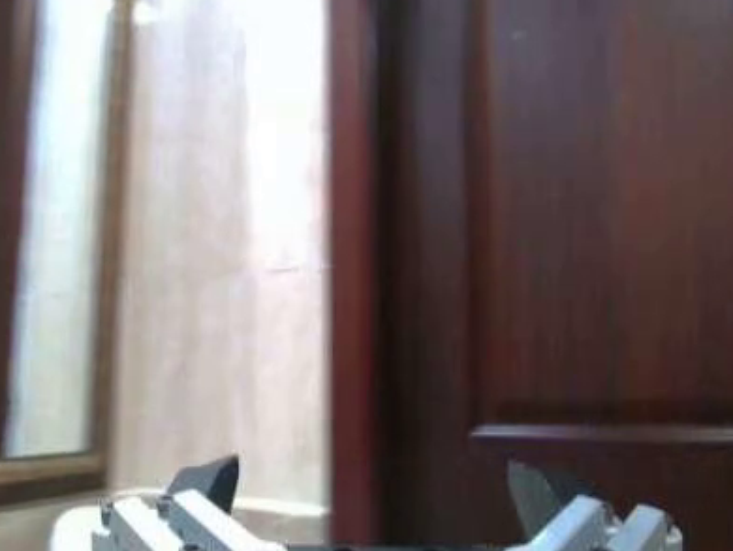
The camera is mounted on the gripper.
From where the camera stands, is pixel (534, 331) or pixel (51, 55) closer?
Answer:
pixel (534, 331)
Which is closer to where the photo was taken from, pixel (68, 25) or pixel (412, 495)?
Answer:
pixel (412, 495)
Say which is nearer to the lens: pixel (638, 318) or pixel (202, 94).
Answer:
pixel (638, 318)
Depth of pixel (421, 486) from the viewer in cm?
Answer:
92.6
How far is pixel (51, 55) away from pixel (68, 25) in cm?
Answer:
5.8
